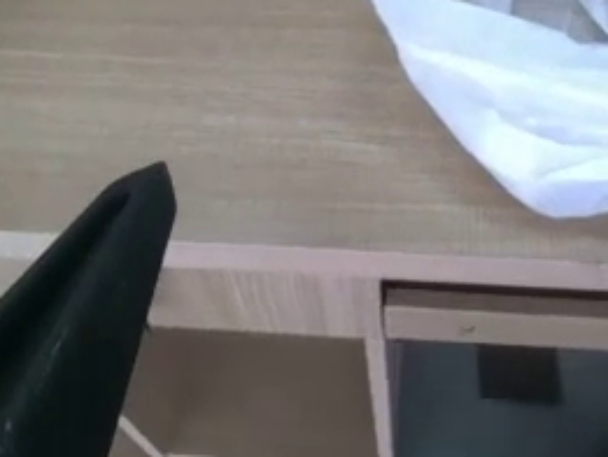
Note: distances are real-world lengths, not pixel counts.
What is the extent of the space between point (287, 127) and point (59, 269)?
0.347 meters

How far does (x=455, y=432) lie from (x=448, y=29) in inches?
30.31

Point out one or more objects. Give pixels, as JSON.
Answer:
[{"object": "bag", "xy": [583, 40]}]

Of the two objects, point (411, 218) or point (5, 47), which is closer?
point (411, 218)

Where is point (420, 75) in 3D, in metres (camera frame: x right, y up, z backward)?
(0.062, 0.080, -0.395)

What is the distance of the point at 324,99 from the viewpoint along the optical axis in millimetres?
456

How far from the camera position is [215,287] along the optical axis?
490 millimetres

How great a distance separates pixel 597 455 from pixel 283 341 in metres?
0.449

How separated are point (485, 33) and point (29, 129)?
0.882ft

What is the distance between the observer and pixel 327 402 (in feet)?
3.144

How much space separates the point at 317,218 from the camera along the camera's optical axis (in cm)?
41.0

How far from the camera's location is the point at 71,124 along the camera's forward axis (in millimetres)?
462

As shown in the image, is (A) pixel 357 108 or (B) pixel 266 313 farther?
(B) pixel 266 313

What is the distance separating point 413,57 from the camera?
1.278 ft

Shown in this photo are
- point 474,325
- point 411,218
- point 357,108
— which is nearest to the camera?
point 411,218

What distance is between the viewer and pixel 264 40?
1.598ft

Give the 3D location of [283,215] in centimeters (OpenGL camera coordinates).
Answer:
(-1.0, 0.7, -41.3)

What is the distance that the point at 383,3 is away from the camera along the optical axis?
390mm
